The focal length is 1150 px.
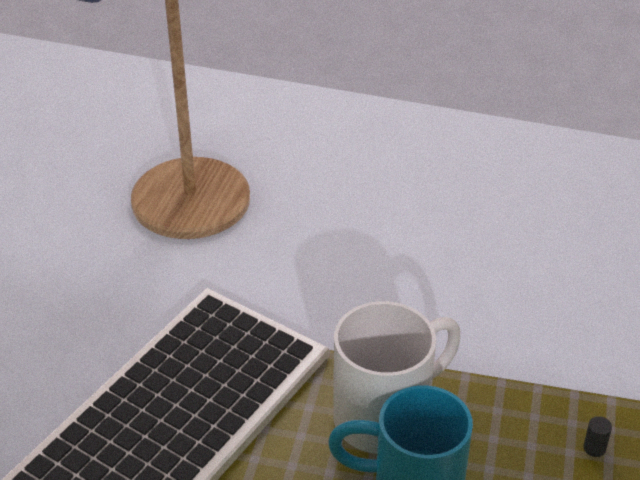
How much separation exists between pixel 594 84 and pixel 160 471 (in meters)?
2.278

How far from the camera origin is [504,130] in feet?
4.000

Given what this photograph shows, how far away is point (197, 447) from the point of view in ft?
2.903

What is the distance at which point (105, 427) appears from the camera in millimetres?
899

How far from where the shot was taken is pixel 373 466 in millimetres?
865

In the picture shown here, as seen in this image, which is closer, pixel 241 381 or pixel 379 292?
pixel 241 381

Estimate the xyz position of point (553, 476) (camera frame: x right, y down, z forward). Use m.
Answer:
(0.179, 0.182, 0.885)

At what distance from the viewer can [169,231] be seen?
3.552ft

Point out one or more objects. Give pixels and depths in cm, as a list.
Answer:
- cap [597, 436]: 88.2 cm

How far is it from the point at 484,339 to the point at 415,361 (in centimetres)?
9.9

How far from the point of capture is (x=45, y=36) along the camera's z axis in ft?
10.150

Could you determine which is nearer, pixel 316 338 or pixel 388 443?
pixel 388 443

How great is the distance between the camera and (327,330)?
1.001 metres

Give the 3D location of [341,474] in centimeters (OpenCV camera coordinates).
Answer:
(1.7, 18.0, 88.6)

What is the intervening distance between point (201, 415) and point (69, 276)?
0.224 meters

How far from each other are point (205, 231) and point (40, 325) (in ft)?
0.582

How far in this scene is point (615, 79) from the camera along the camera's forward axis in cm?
293.8

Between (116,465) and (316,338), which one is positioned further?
(316,338)
